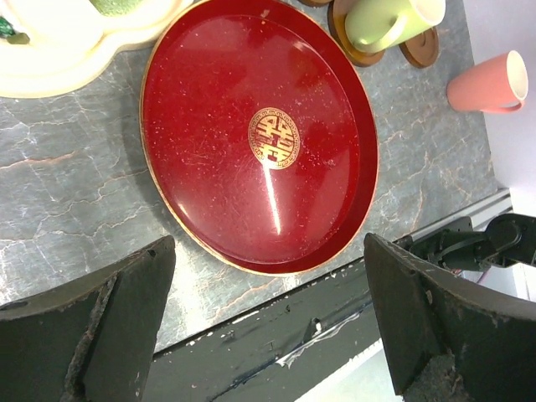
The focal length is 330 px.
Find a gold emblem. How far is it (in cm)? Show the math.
Location: (274, 136)
Endpoints: (274, 108), (274, 168)
Span in the image = 168 - 108 = 60 px
Real span ≈ 7.0 cm
Depth = focal length * real span / span in the image = 330 * 7.0 / 60 = 38.5 cm
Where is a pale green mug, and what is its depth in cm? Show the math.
Location: (377, 24)
Endpoints: (345, 26), (431, 26)
Span in the image = 431 - 345 = 86 px
Real span ≈ 11.1 cm
Depth = focal length * real span / span in the image = 330 * 11.1 / 86 = 42.6 cm
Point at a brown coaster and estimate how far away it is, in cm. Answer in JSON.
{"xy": [337, 21], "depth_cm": 43.7}
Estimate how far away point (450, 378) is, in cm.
7.9
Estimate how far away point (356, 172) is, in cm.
44.4
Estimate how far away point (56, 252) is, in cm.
25.4
